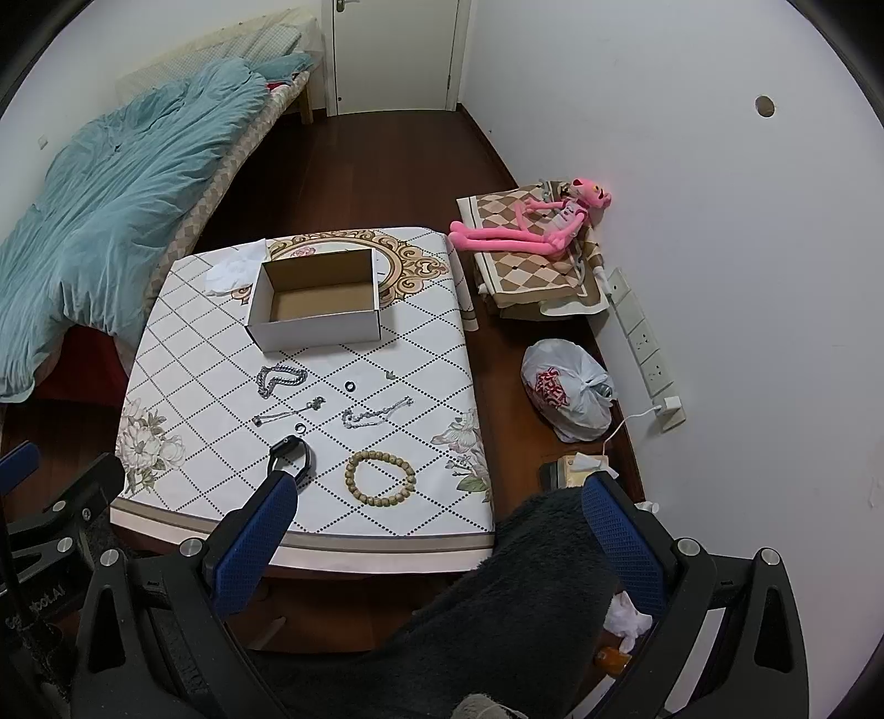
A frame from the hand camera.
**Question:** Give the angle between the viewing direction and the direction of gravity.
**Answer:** roughly 30°

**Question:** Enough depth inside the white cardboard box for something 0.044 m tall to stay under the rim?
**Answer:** yes

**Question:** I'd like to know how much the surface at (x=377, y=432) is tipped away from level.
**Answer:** roughly 0°

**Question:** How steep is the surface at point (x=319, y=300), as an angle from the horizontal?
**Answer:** roughly 1°

